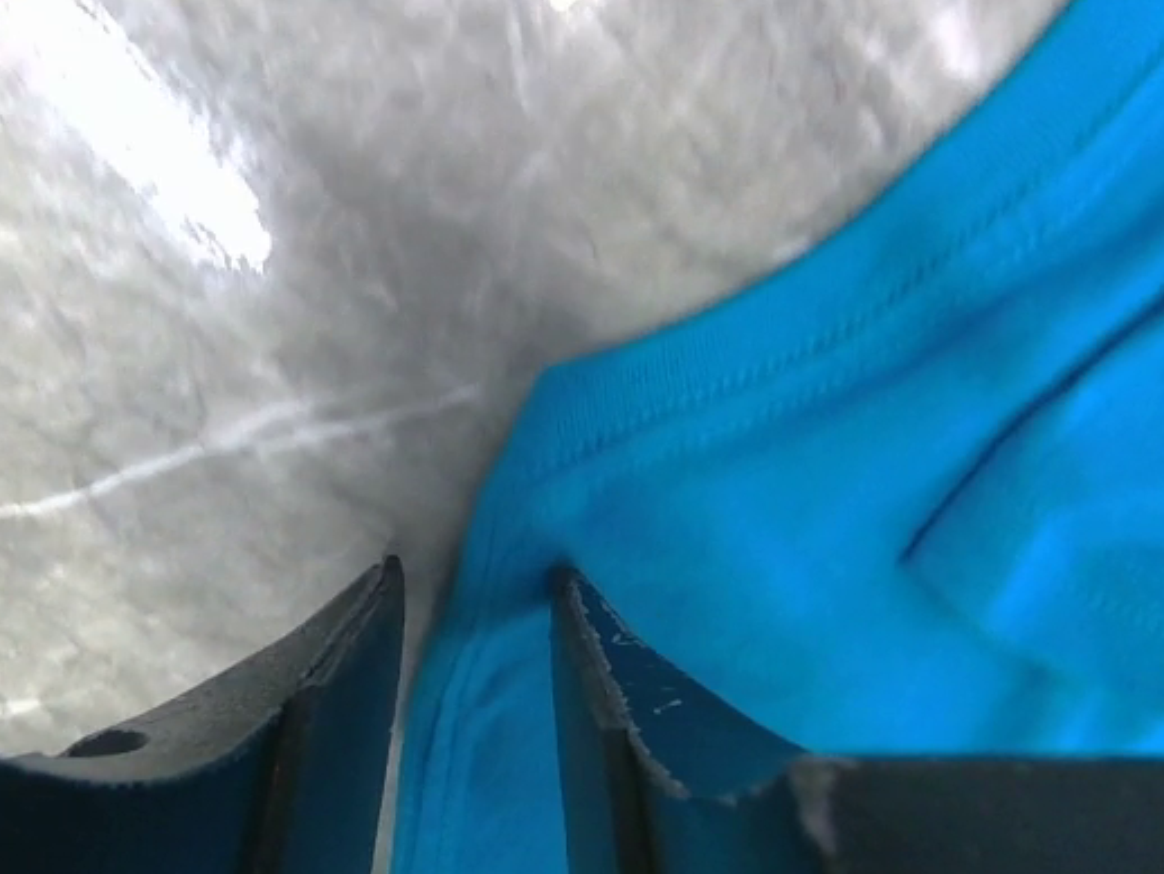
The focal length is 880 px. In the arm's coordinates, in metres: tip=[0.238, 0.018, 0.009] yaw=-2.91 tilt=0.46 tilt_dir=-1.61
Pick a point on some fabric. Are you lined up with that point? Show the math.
Fabric: at (904, 495)
Spot straight below the gripper: (473, 580)
Error right in the picture ≈ 0.073 m
Error up in the picture ≈ 0.015 m
Picture right, in the arm's axes = (cos(yaw), sin(yaw)) = (cos(-2.91), sin(-2.91)) = (-0.973, -0.230)
Picture up, in the arm's axes = (-sin(yaw), cos(yaw)) = (0.230, -0.973)
Move = error right × picture right + error up × picture up = 0.073 × (-0.973, -0.230) + 0.015 × (0.230, -0.973) = (-0.068, -0.031) m
New position = tip + move = (0.238, 0.018) + (-0.068, -0.031) = (0.170, -0.013) m
Length of the move = √((-0.068)² + (-0.031)²) = 0.075 m
Lined up (within 0.02 m)? 0.075 ≥ 0.02, so no
